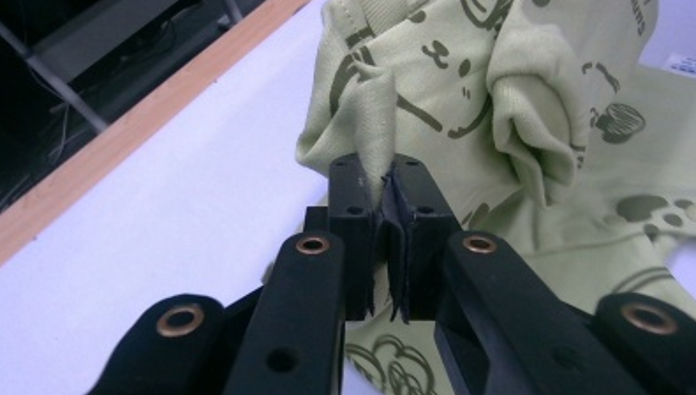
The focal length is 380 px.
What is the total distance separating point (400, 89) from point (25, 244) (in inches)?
13.26

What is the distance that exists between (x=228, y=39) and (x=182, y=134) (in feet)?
0.58

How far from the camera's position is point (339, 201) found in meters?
0.09

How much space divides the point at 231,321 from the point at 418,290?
4.3cm

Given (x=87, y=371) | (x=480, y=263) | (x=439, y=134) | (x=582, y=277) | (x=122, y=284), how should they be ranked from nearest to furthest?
(x=480, y=263) < (x=439, y=134) < (x=582, y=277) < (x=87, y=371) < (x=122, y=284)

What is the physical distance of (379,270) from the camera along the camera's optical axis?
0.10 metres

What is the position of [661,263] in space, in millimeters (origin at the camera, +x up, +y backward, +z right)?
(-31, -178, 147)

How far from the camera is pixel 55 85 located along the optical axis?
1.33 m

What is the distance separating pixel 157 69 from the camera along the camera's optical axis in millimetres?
1761

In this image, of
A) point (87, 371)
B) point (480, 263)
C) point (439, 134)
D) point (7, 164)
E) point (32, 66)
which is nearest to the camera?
point (480, 263)

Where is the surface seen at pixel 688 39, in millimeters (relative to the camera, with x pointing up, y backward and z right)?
(105, -254, 225)

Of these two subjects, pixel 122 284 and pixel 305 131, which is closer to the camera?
pixel 305 131

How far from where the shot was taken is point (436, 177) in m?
0.14

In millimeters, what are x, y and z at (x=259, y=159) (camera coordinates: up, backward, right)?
(28, -289, -66)

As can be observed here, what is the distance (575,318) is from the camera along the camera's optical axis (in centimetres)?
5.8

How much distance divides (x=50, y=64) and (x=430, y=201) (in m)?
1.69

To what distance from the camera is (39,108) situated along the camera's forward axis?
1500mm

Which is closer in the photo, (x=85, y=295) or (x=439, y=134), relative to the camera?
(x=439, y=134)

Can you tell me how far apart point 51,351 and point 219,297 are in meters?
0.11

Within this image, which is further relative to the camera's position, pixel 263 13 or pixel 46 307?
pixel 263 13

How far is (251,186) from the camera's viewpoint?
0.27 meters

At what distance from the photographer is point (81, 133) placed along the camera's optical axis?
156.9 cm
